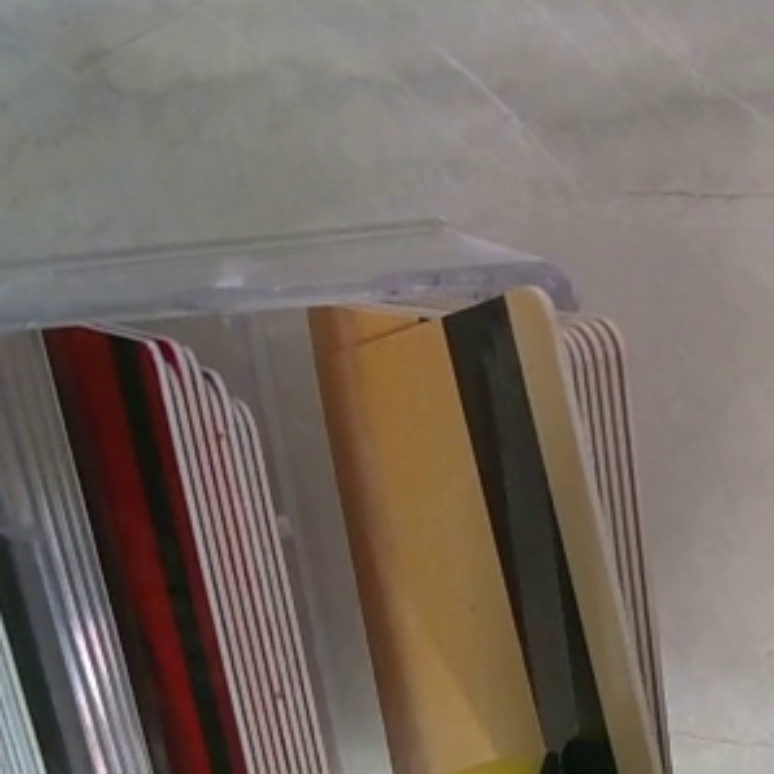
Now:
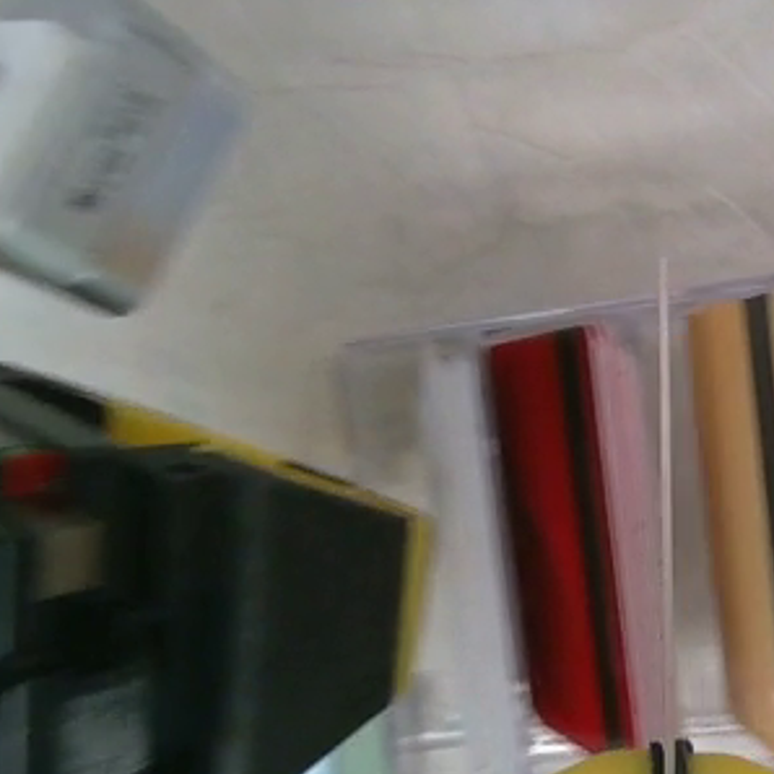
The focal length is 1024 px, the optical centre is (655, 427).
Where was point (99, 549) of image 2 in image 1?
out of view
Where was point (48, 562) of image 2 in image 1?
out of view
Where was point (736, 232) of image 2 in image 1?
[476, 118]
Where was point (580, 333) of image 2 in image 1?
[146, 354]
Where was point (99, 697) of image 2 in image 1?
out of view
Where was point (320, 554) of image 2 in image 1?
out of view
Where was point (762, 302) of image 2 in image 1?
[482, 321]
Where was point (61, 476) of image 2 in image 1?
out of view
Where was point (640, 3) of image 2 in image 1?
out of view
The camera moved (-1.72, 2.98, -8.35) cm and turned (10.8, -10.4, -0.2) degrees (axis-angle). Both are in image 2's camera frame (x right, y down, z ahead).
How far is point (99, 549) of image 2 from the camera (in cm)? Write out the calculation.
Same point in image 1: out of view, so can't triangulate
Depth by eye ≈ 14.6 cm
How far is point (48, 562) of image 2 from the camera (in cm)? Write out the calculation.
Same point in image 1: out of view, so can't triangulate
Depth by eye ≈ 13.4 cm
